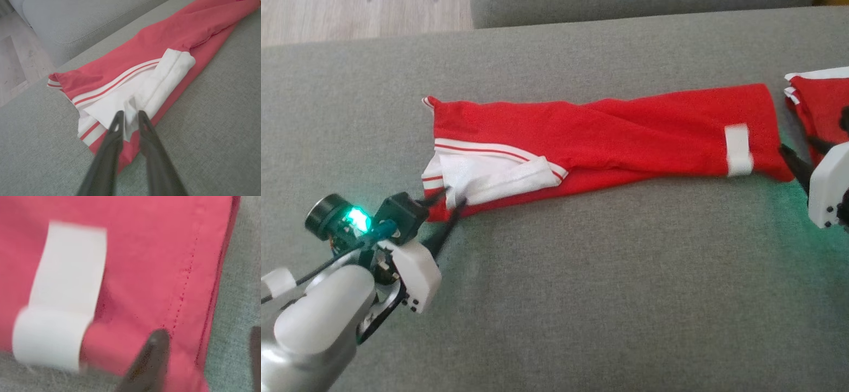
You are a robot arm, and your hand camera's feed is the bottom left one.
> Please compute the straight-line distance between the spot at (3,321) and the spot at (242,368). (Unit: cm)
Somewhere around 10.3 centimetres.
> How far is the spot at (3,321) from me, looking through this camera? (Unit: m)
It's 0.141 metres away.
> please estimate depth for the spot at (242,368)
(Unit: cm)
Approximately 13.5 centimetres.
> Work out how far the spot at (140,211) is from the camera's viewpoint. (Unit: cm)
Looks like 15.8 centimetres.
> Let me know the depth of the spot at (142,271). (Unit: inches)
Roughly 5.7 inches from the viewpoint.
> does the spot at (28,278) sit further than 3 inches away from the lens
Yes.
